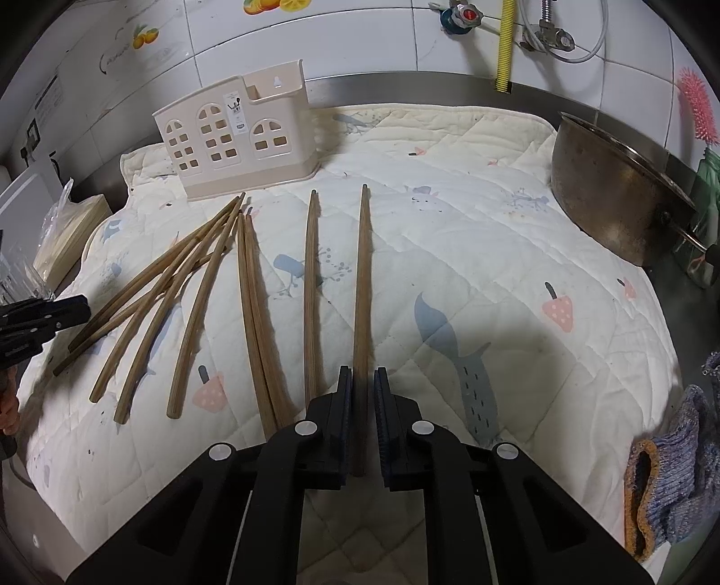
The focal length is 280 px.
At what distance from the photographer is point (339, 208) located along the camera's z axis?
0.775 ft

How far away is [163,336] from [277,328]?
9.3 cm

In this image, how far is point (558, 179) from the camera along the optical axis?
20.6 centimetres

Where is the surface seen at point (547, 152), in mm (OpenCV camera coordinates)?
(271, -220, 284)

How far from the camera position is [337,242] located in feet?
0.663

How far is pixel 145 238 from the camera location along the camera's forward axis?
0.268 m

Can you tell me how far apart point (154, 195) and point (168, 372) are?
14.89 inches

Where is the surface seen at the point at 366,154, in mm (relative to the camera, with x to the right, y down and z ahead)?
(9, -194, 318)

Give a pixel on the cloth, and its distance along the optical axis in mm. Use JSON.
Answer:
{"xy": [450, 251], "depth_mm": 184}

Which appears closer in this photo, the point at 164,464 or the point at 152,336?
the point at 164,464

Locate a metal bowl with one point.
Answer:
[607, 189]

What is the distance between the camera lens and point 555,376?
0.376ft

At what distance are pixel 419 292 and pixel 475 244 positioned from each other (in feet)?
0.218

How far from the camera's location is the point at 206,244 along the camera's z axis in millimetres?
218

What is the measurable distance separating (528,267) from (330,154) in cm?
28.3

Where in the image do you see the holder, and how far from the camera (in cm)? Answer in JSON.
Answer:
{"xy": [238, 134], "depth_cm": 23.8}

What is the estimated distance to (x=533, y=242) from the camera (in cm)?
18.4

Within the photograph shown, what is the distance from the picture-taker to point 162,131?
0.746ft

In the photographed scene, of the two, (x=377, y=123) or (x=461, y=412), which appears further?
(x=377, y=123)

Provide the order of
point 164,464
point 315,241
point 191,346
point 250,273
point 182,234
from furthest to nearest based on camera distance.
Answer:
point 182,234, point 315,241, point 250,273, point 191,346, point 164,464

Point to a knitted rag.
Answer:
[665, 472]
